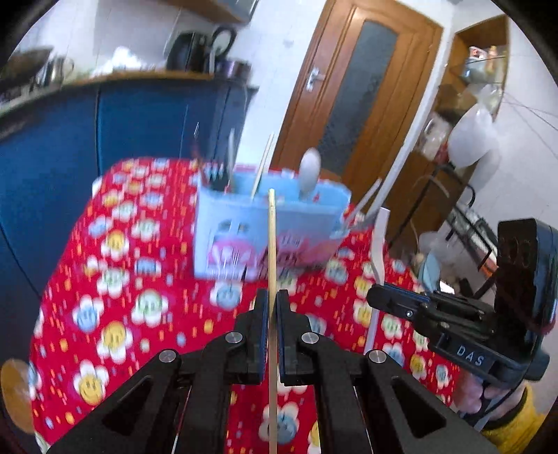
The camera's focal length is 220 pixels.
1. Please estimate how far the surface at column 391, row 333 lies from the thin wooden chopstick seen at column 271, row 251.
22.1 cm
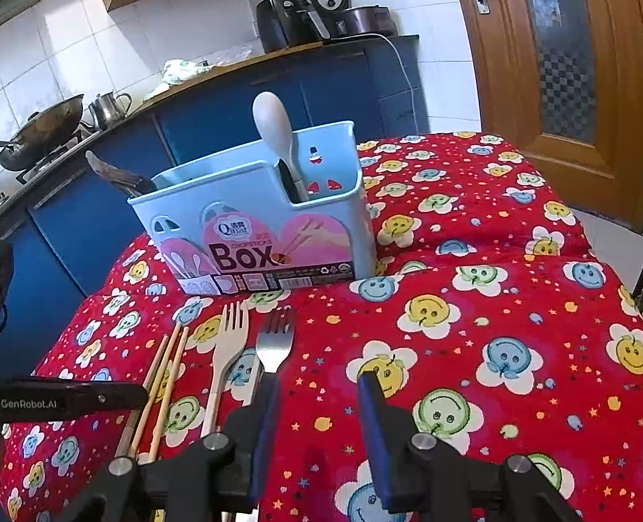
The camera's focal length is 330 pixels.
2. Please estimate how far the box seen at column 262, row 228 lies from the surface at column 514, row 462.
20.5 cm
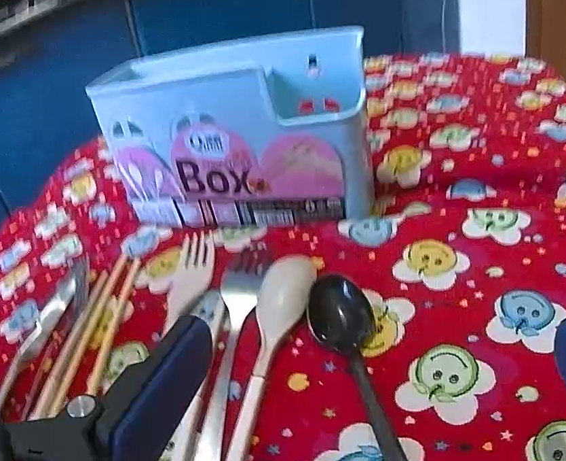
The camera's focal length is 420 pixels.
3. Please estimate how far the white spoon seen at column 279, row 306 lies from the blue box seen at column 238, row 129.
10.4 cm
